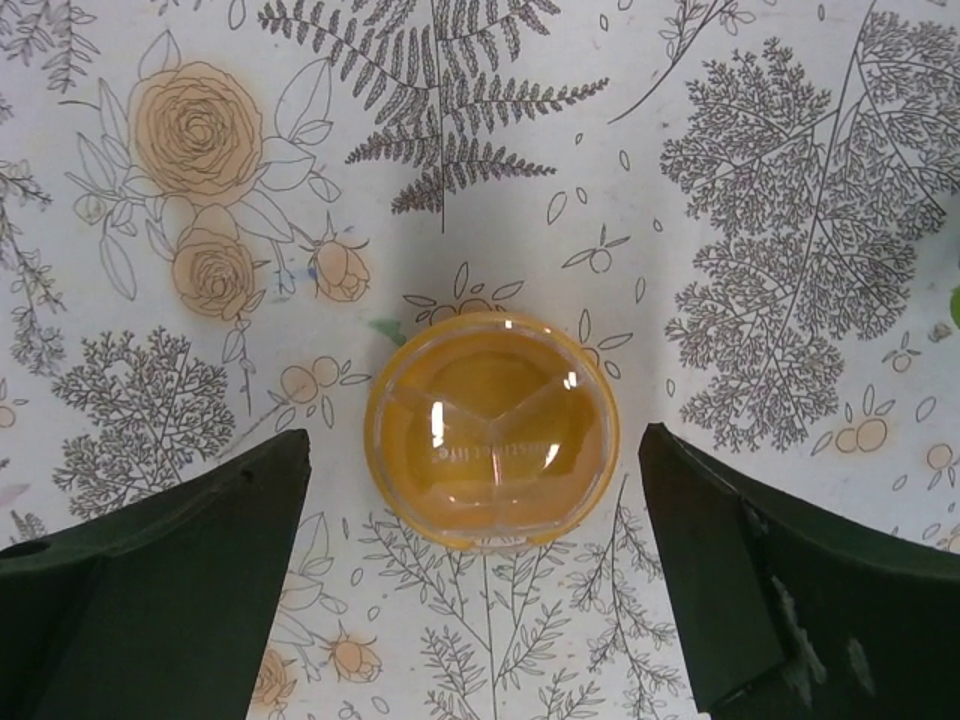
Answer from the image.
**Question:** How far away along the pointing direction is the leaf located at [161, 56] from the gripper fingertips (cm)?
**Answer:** Approx. 9.4 cm.

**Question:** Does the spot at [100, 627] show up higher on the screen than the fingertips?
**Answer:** No.

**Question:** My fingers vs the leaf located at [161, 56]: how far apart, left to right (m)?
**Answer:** Left: 0.091 m.

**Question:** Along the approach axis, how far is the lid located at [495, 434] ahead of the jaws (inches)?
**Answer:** Approx. 0.8 in.

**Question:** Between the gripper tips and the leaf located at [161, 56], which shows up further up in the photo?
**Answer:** The leaf located at [161, 56].

